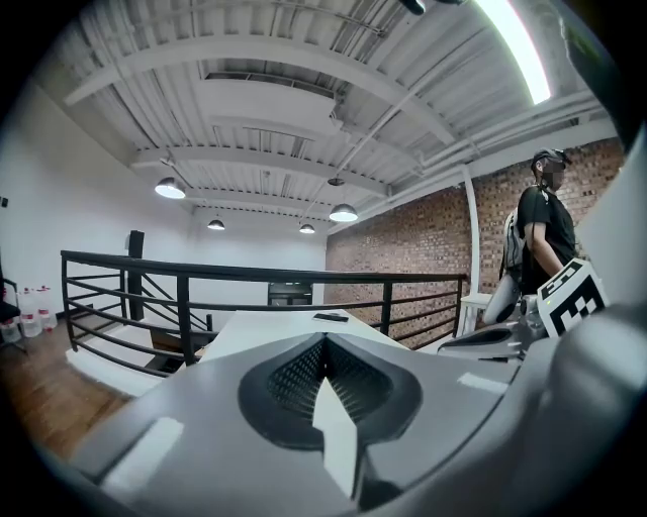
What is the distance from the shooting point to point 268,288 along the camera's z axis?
5919 mm

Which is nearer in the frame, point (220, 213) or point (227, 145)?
point (227, 145)

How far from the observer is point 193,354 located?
26.95 inches

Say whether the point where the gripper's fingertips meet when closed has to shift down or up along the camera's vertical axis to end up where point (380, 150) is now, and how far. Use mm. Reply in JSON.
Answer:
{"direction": "up", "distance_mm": 1647}

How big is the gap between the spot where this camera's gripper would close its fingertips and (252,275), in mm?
826

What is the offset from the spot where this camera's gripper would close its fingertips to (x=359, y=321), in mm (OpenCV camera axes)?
(161, 247, 563)

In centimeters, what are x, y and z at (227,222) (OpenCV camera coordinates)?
(-354.0, -131.0, 506.6)

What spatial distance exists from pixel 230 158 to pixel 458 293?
4.12 meters

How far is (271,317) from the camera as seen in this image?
68.0cm

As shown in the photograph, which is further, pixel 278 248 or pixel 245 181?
pixel 278 248

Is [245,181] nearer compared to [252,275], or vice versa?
[252,275]

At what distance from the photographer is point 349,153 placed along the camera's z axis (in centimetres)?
238.4

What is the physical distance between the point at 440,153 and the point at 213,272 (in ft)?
9.32

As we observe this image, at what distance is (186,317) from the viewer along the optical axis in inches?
26.35

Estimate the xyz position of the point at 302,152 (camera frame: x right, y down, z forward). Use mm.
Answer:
(-372, -1917, 2448)

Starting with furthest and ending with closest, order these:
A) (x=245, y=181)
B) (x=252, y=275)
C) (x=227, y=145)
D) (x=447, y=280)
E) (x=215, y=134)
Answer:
1. (x=245, y=181)
2. (x=227, y=145)
3. (x=215, y=134)
4. (x=447, y=280)
5. (x=252, y=275)

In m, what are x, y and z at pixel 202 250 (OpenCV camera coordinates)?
(-4.387, -0.249, 4.711)

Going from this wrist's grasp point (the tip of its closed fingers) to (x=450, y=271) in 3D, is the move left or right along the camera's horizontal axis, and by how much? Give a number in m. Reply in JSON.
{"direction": "right", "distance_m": 1.947}

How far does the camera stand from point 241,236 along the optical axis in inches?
206.45

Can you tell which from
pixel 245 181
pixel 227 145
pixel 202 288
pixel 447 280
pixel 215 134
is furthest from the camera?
pixel 202 288

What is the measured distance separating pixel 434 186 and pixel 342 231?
3586 millimetres

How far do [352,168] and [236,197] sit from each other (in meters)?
3.36

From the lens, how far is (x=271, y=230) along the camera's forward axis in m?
5.62

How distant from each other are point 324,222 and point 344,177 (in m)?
3.29

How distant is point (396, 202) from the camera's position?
9.907ft

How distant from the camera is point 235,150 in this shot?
7.149 ft

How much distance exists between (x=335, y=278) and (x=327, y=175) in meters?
2.48
